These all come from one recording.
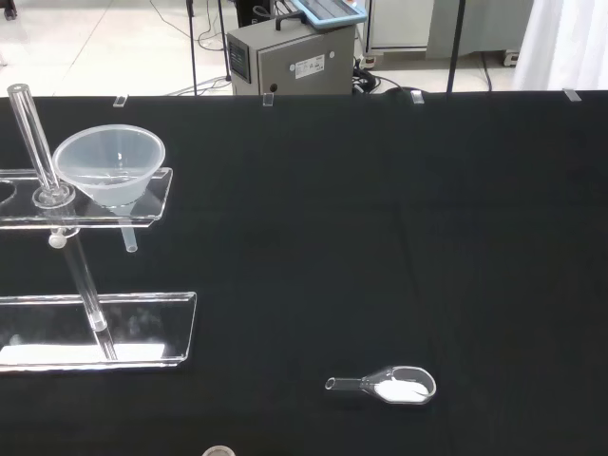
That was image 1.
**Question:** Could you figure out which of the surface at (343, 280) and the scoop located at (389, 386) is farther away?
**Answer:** The surface at (343, 280)

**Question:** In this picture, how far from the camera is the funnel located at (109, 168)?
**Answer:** 52.0 centimetres

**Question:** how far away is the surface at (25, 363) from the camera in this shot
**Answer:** 60.4 centimetres

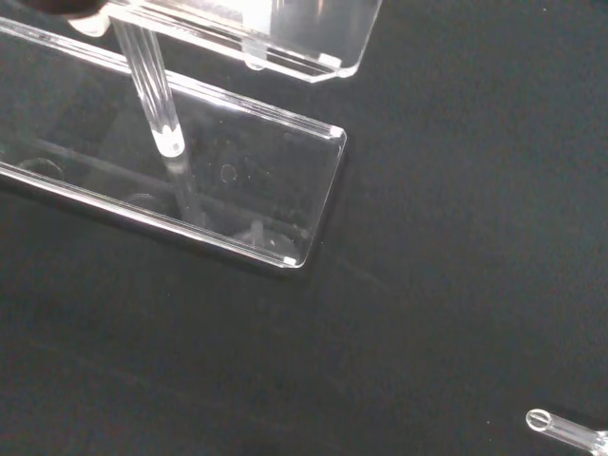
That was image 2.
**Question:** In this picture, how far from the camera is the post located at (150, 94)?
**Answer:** 29.6 centimetres

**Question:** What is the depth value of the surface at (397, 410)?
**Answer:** 32.1 centimetres

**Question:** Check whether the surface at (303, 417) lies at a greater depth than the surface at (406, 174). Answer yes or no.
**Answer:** No

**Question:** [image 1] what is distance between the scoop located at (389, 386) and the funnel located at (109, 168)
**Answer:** 33.7 centimetres

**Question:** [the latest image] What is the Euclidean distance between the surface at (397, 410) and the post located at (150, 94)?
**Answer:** 21.4 centimetres

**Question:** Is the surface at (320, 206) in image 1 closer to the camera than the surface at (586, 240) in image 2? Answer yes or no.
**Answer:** No

